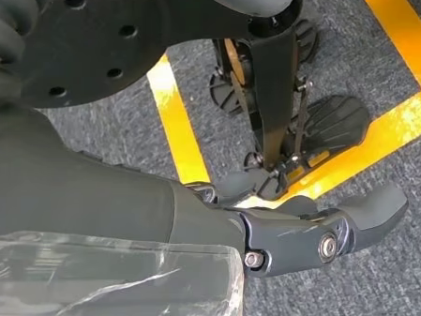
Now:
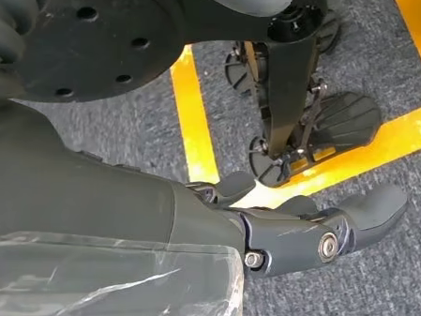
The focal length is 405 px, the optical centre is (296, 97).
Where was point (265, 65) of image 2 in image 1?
[250, 68]
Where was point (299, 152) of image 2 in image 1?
[294, 159]
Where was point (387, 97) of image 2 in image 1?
[372, 95]
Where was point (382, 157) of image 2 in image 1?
[375, 153]
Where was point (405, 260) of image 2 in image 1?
[413, 251]
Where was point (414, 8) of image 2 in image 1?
[386, 8]
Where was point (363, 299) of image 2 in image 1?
[378, 298]
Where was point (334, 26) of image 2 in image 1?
[311, 35]
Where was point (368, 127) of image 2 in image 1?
[357, 127]
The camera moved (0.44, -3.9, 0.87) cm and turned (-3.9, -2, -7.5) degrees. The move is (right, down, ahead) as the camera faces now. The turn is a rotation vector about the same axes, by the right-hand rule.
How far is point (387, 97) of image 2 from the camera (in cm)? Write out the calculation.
In image 1: (372, 95)
Lens distortion: small
With the camera's turn undone = (372, 95) rotated by (3.9, 2, 7.5) degrees = (388, 78)
Parallax in y = 78 − 97 = -19 px
Pixels from centre = 78 − 97 = -19 px
Depth = (focal length × move down − pixels from centre × move ahead) ÷ parallax = (405 × (-3.9) − (-19) × 0.87) ÷ (-19) = (-1579.5 − (-16.53)) ÷ (-19) = -1562.97 ÷ (-19) = 82.3 cm
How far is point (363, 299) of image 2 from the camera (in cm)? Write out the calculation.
In image 1: (378, 298)
Lens distortion: small
With the camera's turn undone = (378, 298) rotated by (3.9, 2, 7.5) degrees = (365, 275)
Parallax in y = 275 − 299 = -24 px
Pixels from centre = 275 − 97 = 178 px
Depth = (focal length × move down − pixels from centre × move ahead) ÷ parallax = (405 × (-3.9) − 178 × 0.87) ÷ (-24) = (-1579.5 − 154.86) ÷ (-24) = -1734.36 ÷ (-24) = 72.3 cm
